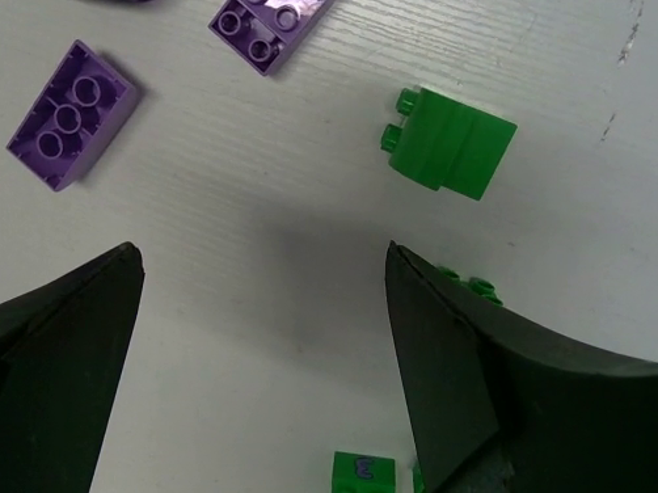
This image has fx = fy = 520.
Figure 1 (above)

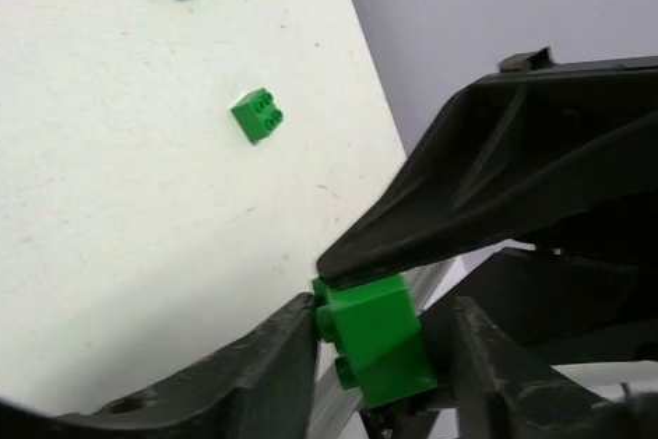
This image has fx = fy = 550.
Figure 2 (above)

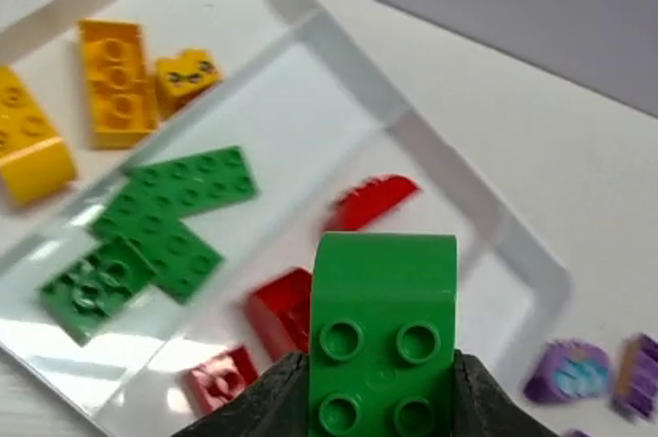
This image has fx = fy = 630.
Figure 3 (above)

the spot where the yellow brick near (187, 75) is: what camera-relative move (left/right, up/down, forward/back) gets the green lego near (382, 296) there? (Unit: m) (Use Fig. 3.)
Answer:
0.113 m to the left / 0.120 m up / 0.202 m forward.
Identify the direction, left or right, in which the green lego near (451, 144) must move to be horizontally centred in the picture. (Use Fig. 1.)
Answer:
Left.
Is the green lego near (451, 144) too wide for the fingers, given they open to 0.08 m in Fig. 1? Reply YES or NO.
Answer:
NO.
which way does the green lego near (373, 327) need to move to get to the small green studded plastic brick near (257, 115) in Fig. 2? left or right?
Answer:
Left.
